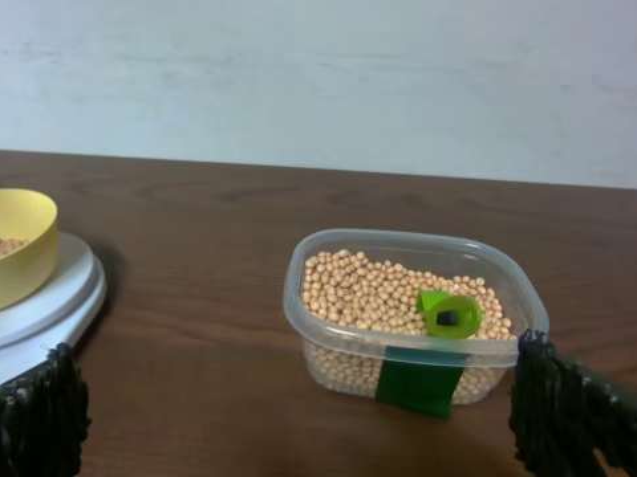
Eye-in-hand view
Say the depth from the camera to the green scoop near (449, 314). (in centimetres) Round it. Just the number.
26

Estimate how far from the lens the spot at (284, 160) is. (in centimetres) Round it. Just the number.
60

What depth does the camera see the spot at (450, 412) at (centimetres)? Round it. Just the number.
28

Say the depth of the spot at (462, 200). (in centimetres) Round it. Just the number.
55

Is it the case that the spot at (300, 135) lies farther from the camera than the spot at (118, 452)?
yes

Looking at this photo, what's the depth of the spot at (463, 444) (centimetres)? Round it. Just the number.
26

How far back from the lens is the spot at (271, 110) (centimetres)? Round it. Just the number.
57

